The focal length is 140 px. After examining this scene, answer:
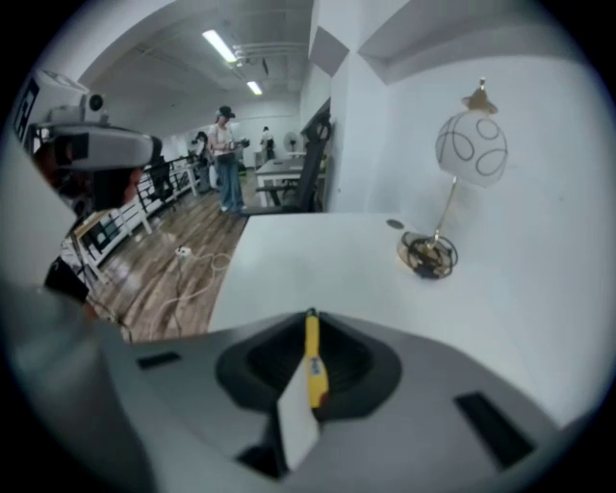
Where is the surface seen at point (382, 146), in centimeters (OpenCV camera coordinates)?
(35.3, -48.9, 60.7)

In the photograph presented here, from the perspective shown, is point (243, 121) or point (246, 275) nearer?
point (246, 275)

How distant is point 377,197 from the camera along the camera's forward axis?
724 millimetres

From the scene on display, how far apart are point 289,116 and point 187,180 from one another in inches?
149.01

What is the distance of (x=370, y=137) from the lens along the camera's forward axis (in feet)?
2.00

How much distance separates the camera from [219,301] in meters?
0.22

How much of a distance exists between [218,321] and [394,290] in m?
0.33

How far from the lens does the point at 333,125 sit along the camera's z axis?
2.476 feet

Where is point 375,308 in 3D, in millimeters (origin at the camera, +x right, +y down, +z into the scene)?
(113, 116, 234)

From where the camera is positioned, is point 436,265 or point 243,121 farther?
point 243,121

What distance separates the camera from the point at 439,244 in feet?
1.08

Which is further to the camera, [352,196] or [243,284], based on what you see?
[352,196]

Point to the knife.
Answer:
(313, 362)

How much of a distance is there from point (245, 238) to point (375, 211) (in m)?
0.68

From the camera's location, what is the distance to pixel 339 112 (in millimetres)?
622

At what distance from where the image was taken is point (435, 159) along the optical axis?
1.107 ft

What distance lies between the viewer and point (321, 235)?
0.41m

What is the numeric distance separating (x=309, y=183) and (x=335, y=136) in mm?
340
